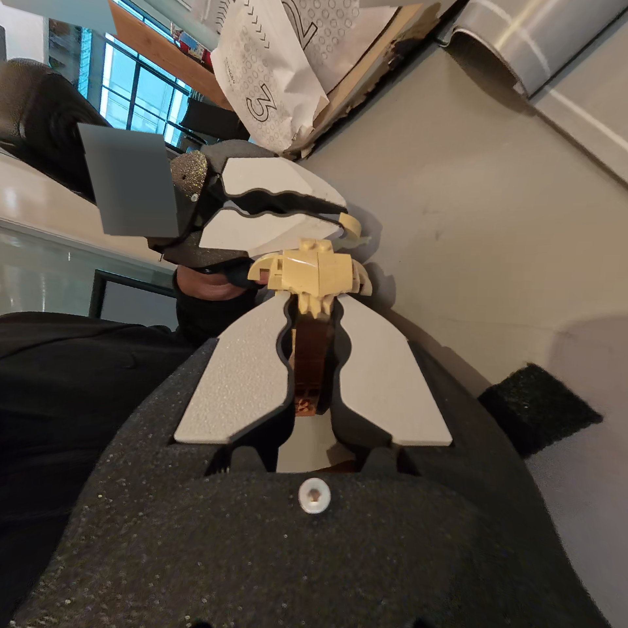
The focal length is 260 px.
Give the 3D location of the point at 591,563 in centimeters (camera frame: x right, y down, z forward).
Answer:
(7.5, 6.7, 7.1)

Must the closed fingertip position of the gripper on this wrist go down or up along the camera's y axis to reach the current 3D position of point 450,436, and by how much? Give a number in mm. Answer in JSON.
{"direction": "down", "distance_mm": 40}

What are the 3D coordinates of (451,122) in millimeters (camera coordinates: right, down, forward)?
(76, -106, 146)

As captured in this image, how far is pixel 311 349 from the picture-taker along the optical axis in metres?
0.132

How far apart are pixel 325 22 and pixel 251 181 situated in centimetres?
18.2

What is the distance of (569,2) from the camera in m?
0.084

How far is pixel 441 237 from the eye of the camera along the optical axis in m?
0.134

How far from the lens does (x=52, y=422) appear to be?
21.5 cm

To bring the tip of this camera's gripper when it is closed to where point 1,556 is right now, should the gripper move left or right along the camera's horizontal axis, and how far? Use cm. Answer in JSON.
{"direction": "left", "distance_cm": 18.7}

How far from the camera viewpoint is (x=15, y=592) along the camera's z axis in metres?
0.151

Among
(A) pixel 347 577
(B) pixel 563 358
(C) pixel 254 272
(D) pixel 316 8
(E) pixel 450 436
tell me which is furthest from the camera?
(D) pixel 316 8

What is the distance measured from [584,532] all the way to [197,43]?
3.149 meters

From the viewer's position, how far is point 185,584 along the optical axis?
0.039m

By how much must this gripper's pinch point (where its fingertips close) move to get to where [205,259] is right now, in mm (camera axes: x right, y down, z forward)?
(-68, -25, 22)

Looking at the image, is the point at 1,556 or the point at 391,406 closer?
the point at 391,406

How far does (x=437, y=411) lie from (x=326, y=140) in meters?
0.290

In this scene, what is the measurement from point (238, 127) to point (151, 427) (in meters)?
2.242

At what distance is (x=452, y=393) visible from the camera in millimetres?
75

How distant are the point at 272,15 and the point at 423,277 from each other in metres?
0.266

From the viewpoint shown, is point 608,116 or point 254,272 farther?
point 254,272

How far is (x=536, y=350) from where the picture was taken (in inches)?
3.61

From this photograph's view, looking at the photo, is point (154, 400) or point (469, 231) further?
point (469, 231)

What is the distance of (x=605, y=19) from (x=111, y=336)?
0.422 m

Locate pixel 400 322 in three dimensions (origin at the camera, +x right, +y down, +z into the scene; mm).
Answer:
(47, 4, 142)

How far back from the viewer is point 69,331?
291 millimetres

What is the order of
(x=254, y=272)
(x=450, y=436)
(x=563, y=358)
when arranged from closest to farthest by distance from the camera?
(x=450, y=436)
(x=563, y=358)
(x=254, y=272)

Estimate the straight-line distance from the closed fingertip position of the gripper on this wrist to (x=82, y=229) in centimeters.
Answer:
295.4
